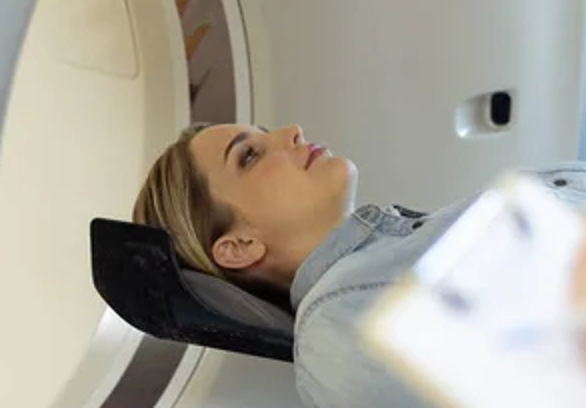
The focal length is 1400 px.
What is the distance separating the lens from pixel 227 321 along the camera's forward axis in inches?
42.5

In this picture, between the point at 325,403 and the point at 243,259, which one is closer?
the point at 325,403

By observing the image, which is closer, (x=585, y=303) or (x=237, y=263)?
(x=585, y=303)

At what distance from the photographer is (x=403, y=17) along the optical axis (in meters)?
1.16

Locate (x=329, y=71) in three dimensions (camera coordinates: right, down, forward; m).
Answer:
(0.03, -0.11, 1.16)

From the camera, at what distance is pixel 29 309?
1.48m

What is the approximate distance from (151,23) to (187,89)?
0.07 m

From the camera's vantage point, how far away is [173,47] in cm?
128

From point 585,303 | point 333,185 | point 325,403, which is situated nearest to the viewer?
point 585,303

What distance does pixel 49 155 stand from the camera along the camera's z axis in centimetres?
143

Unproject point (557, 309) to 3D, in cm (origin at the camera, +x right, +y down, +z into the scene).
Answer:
(8, 3, 40)

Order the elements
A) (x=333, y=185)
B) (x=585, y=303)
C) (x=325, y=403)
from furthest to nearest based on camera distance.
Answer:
(x=333, y=185)
(x=325, y=403)
(x=585, y=303)

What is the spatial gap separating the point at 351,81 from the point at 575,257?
765mm

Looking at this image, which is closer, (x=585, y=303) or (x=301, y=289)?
(x=585, y=303)

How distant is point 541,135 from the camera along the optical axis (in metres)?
1.28

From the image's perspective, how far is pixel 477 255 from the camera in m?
0.45

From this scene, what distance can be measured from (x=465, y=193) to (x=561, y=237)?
0.83m

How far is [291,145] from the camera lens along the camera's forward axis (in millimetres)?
1139

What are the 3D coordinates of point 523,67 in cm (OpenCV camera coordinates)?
(20, -12, 124)

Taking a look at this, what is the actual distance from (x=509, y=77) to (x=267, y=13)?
0.23 metres

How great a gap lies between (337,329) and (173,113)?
44 centimetres

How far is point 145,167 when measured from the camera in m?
1.35

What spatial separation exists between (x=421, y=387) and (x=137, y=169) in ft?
3.19
